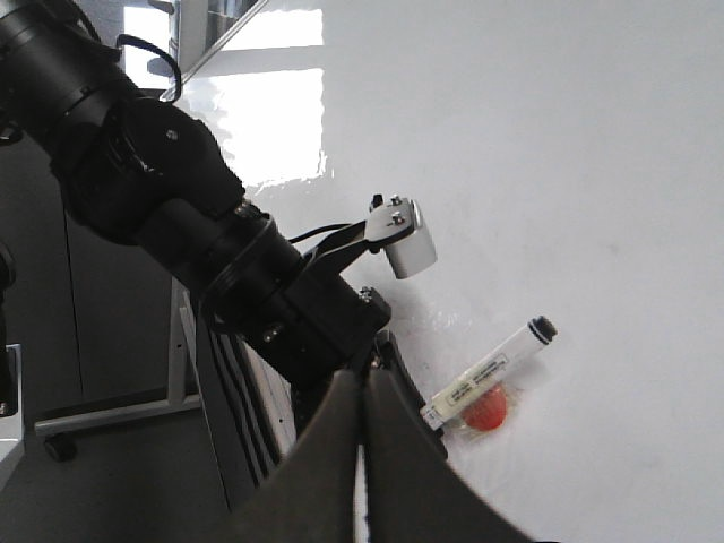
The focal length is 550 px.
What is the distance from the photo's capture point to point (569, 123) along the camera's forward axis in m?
0.380

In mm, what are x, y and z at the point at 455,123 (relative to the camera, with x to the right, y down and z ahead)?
(71, -109, 444)

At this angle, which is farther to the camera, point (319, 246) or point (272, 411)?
point (272, 411)

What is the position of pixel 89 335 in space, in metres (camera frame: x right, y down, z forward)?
(-0.556, 0.152, 1.123)

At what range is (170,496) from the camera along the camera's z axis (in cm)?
119.8

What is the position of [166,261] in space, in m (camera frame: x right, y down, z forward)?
(-0.098, 0.001, 0.274)

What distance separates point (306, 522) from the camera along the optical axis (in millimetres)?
63

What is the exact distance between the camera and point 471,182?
412 millimetres

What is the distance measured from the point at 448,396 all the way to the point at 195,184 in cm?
19.7

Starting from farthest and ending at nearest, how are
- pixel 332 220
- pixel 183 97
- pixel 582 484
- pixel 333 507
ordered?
pixel 183 97 > pixel 332 220 > pixel 582 484 > pixel 333 507

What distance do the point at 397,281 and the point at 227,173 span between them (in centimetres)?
17.4

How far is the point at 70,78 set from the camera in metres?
0.251

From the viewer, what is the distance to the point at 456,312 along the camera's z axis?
0.371 metres

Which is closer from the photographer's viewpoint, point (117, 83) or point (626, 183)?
point (117, 83)

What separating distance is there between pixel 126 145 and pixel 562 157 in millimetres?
270

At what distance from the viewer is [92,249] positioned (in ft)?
3.318

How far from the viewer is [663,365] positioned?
286 mm

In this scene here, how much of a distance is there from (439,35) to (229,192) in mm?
310

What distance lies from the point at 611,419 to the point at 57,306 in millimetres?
1046

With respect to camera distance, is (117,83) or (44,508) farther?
(44,508)

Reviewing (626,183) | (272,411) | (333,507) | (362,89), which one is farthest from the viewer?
(362,89)

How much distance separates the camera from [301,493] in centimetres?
7.0

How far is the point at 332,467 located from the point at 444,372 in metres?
0.289
